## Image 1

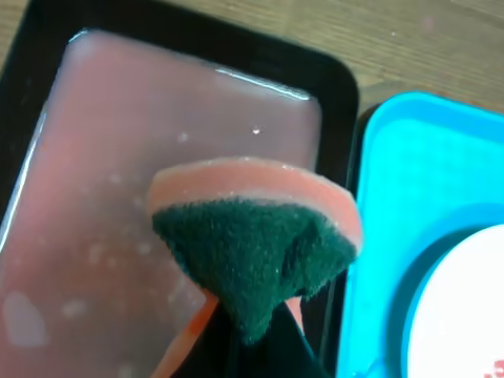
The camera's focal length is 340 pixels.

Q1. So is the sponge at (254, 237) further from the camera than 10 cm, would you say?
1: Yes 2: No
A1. 2

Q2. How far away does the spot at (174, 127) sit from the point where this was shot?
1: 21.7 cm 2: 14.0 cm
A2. 1

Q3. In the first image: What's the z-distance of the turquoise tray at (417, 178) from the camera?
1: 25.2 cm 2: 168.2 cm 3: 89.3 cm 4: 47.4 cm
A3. 1

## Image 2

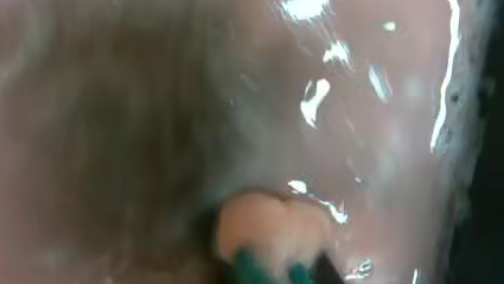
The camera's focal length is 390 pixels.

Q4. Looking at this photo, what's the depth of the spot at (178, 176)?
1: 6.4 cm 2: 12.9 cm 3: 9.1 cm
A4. 3

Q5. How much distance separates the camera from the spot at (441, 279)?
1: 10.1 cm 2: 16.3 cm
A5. 1

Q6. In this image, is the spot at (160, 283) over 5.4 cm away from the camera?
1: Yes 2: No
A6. 1

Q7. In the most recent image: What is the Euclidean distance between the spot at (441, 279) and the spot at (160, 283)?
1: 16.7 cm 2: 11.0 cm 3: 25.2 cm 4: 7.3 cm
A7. 4

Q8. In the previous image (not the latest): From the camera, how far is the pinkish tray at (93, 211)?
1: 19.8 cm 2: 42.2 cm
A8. 1

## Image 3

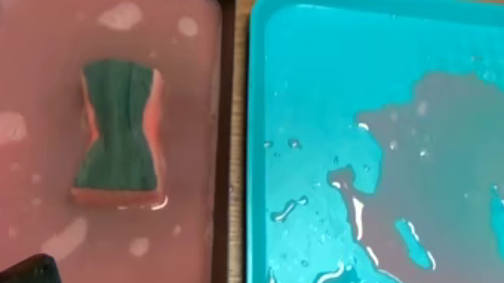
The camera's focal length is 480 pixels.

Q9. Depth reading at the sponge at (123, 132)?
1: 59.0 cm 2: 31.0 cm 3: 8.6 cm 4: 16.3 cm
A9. 2

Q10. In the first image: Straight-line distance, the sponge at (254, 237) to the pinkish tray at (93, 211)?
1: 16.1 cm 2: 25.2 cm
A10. 1

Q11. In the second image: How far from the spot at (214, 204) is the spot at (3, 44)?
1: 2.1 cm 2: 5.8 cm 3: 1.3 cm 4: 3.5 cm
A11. 2

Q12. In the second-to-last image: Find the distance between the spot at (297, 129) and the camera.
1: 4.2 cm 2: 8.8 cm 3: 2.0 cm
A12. 2

